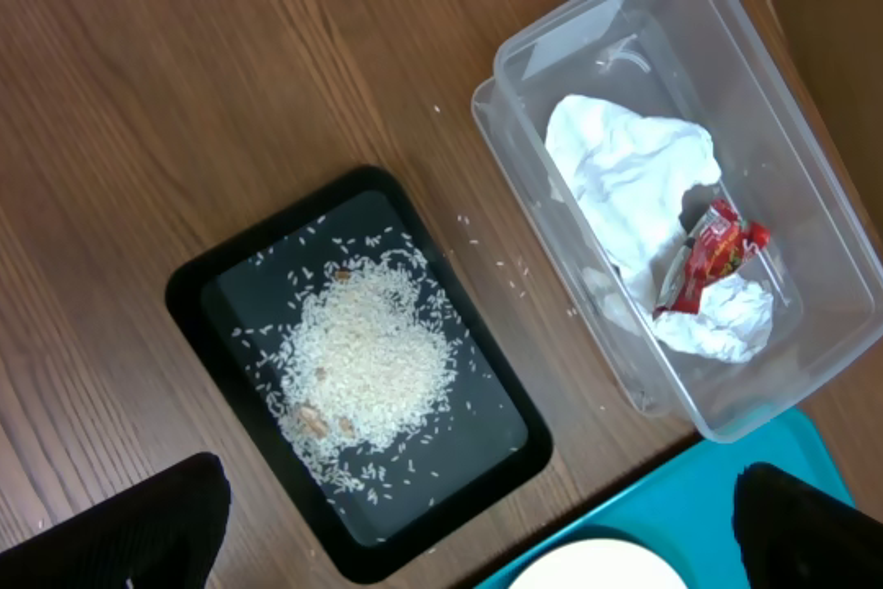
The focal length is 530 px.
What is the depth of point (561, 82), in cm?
45.2
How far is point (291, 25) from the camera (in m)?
0.42
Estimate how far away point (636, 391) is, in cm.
46.2
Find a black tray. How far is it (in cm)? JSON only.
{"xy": [229, 288], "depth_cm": 40.8}
